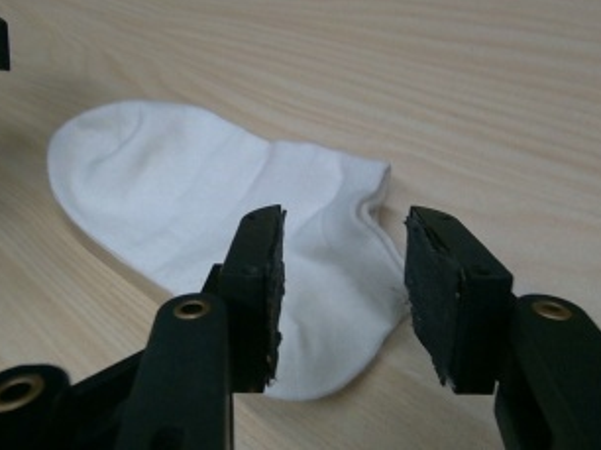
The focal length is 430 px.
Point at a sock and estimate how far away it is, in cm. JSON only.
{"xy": [162, 171], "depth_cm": 19.5}
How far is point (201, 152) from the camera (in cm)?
19.7
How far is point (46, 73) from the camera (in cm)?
27.4
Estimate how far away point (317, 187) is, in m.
0.17
